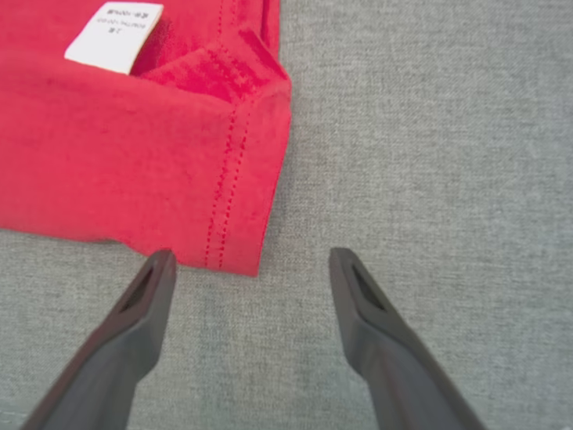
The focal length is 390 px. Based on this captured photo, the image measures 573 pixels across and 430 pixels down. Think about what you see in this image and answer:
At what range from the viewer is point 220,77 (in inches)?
5.23

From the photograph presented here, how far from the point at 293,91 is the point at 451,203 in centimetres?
6.8

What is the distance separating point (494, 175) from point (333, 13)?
8.2cm

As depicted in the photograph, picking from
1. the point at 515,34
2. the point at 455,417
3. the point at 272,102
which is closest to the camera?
the point at 455,417

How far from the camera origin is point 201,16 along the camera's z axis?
0.146 m

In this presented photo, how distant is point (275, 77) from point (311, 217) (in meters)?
0.050

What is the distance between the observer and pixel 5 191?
13.6cm

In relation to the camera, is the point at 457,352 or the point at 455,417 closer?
the point at 455,417

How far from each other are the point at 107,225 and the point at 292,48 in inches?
3.72

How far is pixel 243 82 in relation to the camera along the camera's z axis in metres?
0.133

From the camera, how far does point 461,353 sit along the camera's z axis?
0.139 metres

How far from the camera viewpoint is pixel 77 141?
0.132 meters

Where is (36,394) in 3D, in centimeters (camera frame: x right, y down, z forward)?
(-10.4, 7.5, 14.6)

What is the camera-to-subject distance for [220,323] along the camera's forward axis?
140 mm

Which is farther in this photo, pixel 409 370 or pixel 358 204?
pixel 358 204

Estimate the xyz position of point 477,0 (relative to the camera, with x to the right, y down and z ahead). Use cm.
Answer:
(6.9, -7.8, 15.0)

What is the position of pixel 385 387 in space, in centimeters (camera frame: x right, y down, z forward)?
(1.9, 3.3, 7.5)

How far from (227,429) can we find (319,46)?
14.8cm

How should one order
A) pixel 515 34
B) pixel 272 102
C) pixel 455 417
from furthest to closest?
1. pixel 515 34
2. pixel 272 102
3. pixel 455 417

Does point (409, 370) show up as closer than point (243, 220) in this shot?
Yes

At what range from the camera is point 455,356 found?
139 mm

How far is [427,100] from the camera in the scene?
0.474ft

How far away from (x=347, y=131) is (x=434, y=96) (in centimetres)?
3.3
